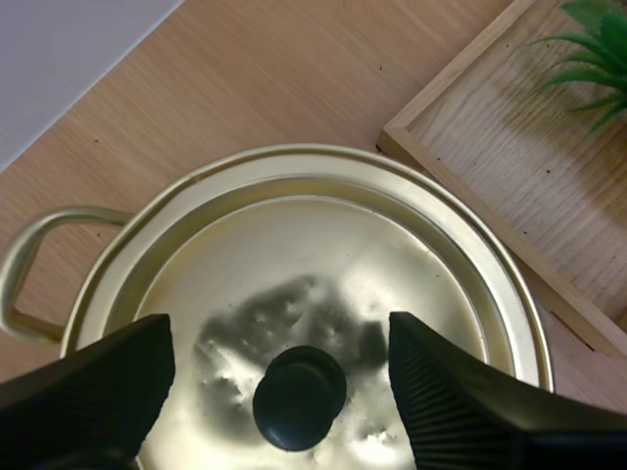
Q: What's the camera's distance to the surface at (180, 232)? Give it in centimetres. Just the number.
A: 13.9
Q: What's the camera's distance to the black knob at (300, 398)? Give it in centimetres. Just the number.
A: 10.4
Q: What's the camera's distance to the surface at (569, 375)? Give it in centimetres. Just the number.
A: 19.7
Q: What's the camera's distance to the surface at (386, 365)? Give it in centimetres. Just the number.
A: 12.9
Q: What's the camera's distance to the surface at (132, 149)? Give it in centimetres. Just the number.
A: 21.9
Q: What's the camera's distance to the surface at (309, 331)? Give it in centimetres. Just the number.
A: 13.1
